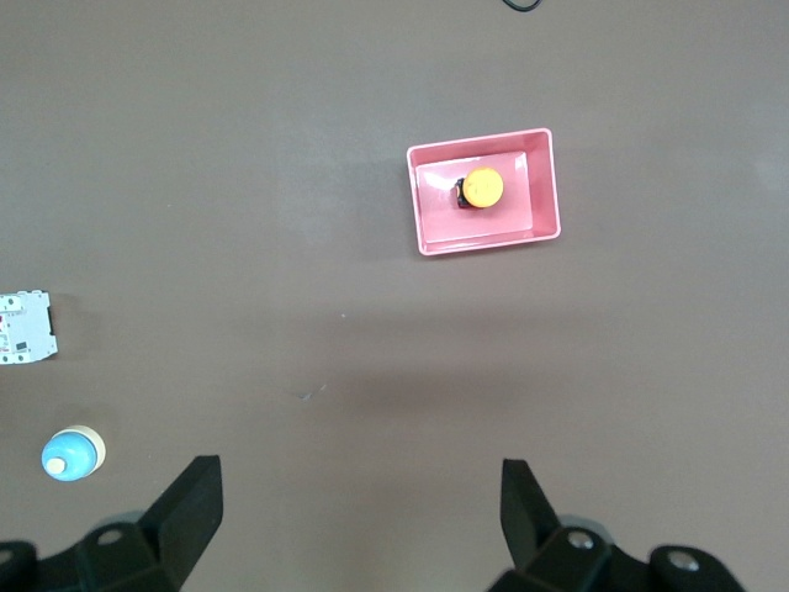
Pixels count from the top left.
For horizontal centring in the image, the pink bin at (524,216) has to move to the left.
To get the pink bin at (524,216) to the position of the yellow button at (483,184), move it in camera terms 2.4 inches left, 0.7 inches up and 3.3 inches back.
